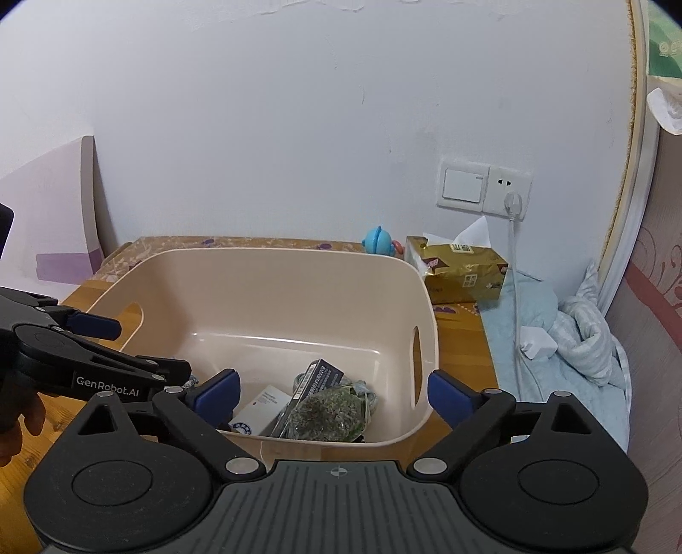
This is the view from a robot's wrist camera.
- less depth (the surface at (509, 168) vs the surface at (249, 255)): the surface at (249, 255)
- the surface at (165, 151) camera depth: 543 mm
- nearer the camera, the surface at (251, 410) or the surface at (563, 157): the surface at (251, 410)
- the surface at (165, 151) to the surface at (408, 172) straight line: 493 mm
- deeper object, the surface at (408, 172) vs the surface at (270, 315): the surface at (408, 172)
